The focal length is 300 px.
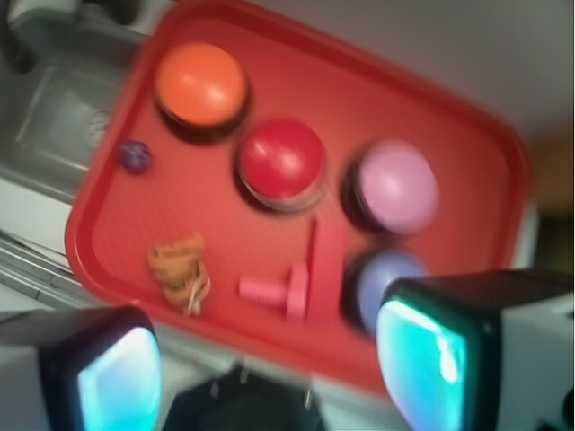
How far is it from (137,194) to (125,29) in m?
0.167

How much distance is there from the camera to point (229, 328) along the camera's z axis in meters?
0.254

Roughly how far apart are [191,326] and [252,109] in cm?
20.2

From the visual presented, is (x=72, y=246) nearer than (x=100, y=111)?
Yes

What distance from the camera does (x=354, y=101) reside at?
28.8 cm

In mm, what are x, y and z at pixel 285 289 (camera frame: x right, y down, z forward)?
(10, 59, 250)

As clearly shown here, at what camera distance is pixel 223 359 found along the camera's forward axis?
0.834 ft

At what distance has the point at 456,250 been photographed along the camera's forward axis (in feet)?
0.946

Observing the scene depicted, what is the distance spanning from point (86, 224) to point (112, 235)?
0.023 meters

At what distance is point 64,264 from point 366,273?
0.265 meters

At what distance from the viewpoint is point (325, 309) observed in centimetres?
25.8

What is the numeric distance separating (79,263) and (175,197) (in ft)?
0.314

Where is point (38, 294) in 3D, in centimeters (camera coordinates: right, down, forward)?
(-20.9, 6.7, 24.7)

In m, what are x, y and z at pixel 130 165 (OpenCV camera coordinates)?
(-0.119, -0.045, 0.244)

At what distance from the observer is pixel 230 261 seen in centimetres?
26.5

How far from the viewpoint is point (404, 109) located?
0.293 m

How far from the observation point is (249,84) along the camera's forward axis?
10.56 inches

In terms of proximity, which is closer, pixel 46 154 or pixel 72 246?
pixel 72 246

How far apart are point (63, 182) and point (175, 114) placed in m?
0.128

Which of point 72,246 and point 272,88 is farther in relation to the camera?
point 272,88

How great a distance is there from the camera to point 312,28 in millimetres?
276
